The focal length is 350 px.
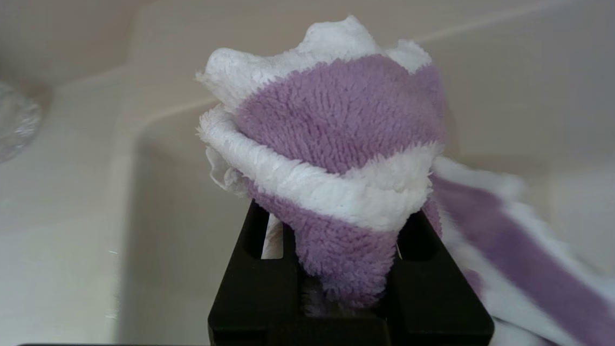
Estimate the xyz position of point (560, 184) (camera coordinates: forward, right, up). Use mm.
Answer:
(243, 171, -8)

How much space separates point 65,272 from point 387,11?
0.963 ft

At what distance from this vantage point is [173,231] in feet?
0.654

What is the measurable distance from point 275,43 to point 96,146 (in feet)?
0.655

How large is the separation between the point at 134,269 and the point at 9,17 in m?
0.232

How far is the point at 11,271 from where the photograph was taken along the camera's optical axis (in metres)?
0.276

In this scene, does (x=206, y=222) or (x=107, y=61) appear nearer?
(x=206, y=222)

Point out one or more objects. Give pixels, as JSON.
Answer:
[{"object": "towel", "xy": [337, 117]}]

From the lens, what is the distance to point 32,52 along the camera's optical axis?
283mm

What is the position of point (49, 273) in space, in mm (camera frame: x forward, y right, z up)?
(265, -201, -79)

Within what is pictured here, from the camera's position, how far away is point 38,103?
1.076ft

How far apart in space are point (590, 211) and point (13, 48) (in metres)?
0.448

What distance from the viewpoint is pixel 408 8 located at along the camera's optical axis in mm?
199

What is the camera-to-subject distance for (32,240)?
28.5 centimetres

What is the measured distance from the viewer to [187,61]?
238mm

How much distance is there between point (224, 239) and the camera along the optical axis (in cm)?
22.8

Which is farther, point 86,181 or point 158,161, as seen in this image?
point 86,181
